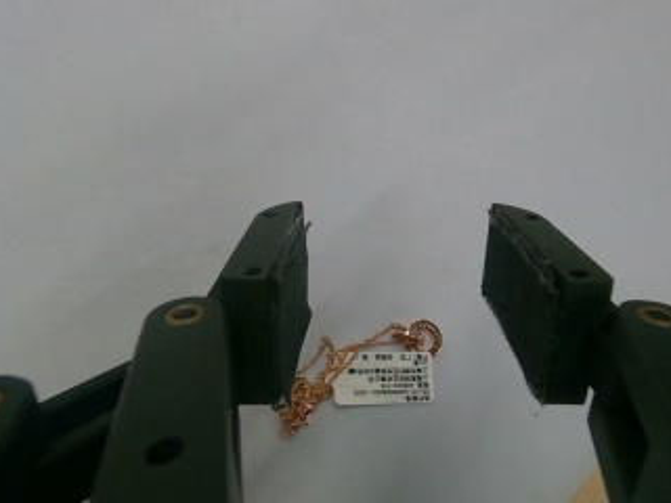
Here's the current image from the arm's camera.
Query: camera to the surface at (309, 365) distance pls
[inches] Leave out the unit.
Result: 5.5
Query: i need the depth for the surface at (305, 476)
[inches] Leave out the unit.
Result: 5.0
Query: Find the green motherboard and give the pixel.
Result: no green motherboard in view
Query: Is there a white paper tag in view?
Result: yes
